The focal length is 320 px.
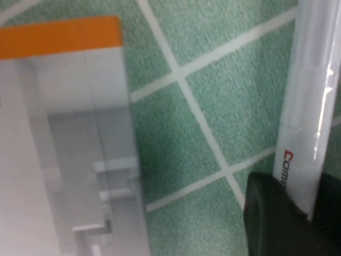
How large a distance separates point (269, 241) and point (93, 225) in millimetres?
51

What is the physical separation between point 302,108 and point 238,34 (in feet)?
0.093

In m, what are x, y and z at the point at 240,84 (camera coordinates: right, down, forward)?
(0.022, -0.015, 0.099)

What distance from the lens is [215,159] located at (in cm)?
10.4

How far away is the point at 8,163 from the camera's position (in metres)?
0.085

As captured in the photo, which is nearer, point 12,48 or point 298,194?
point 12,48

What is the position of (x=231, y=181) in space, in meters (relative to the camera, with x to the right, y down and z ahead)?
(0.022, 0.016, 0.107)

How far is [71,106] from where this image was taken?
0.272 ft

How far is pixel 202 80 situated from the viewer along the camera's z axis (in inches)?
3.87

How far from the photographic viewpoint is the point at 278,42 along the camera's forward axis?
0.315 ft

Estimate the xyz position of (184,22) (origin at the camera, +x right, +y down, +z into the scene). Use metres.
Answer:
(0.005, -0.031, 0.093)

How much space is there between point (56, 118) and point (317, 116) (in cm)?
7.2

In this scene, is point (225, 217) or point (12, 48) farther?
point (225, 217)

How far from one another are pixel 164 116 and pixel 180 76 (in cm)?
1.4

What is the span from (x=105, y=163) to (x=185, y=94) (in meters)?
0.032

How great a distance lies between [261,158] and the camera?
0.107m

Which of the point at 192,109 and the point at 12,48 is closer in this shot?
the point at 12,48

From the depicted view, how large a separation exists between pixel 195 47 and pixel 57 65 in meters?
0.040

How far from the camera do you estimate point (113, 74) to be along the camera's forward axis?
8.0cm

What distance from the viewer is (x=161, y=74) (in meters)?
0.097

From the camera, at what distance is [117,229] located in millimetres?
95
